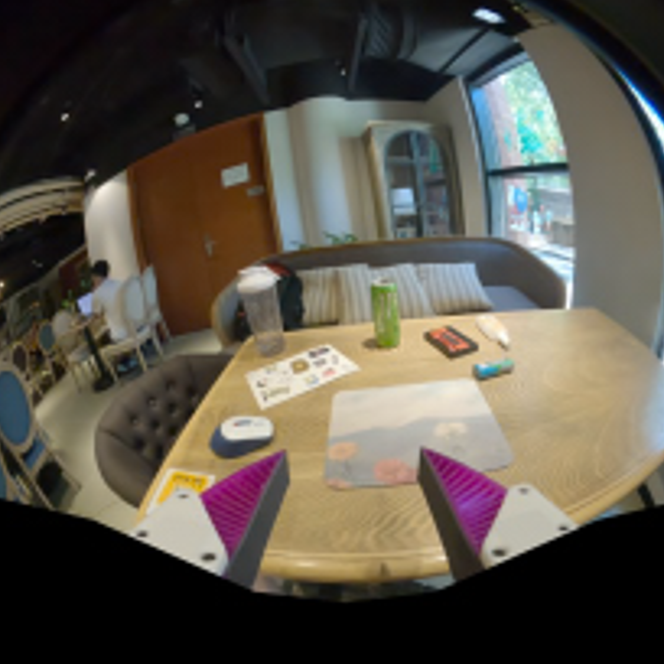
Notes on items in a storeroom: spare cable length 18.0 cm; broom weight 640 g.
(1) Depth ordering question: the pale rectangular mat @ (405,428) in front of point (463,222) relative to the camera? True or false?
Solution: true
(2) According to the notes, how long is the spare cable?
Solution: The spare cable is 18.0 cm long.
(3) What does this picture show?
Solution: A two-fingered gripper reaches toward a wooden table with a mat, a green can, a clear tumbler and other small items, in a café-like room with a sofa, chairs and a window.
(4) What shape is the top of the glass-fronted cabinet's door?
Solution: The top of the cabinet's door is arched.
